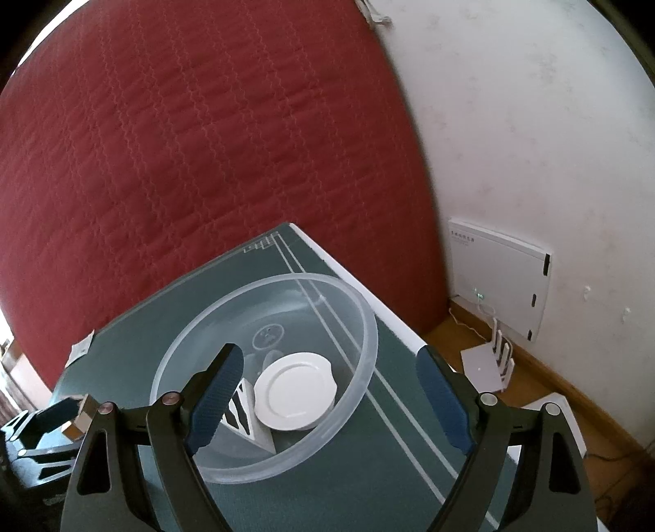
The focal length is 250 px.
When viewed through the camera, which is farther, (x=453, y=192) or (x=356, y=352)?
(x=453, y=192)

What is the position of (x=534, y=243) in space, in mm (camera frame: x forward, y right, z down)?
(500, 542, -92)

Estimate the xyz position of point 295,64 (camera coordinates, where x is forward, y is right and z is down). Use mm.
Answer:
(479, -86, -557)

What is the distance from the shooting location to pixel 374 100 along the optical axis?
59.2 cm

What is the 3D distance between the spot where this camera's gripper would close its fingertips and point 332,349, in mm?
87

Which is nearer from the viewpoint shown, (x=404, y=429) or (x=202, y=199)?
(x=404, y=429)

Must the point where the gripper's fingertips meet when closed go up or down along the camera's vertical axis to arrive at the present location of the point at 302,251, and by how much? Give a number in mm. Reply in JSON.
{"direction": "up", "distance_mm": 80}

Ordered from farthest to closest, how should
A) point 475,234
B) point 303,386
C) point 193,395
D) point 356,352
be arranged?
point 475,234 → point 356,352 → point 303,386 → point 193,395

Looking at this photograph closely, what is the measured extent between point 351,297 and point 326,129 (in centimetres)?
54.5

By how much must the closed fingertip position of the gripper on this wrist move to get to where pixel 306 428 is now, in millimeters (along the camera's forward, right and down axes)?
(12, -15, 60)

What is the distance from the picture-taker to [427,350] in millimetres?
98

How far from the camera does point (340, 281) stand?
238 mm

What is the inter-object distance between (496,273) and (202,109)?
3.094 ft

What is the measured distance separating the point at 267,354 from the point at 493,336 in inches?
34.88

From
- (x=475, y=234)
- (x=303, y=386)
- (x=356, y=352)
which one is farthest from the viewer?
(x=475, y=234)

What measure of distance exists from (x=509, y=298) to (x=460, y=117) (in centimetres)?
56.5

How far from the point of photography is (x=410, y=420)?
13.7 cm

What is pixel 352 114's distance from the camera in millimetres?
588

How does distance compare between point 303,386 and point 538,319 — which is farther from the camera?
point 538,319

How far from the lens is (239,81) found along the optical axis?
0.453 m

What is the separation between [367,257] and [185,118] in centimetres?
64.0

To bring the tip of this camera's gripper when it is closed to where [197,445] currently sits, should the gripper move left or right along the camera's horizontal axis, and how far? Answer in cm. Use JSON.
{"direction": "left", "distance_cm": 4.3}

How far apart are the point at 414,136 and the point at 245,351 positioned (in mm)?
766

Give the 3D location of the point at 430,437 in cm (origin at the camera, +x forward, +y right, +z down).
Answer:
(12.2, 6.2, 9.6)

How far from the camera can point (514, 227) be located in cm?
54.5

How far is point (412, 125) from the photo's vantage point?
0.675m

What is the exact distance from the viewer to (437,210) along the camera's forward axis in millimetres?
811
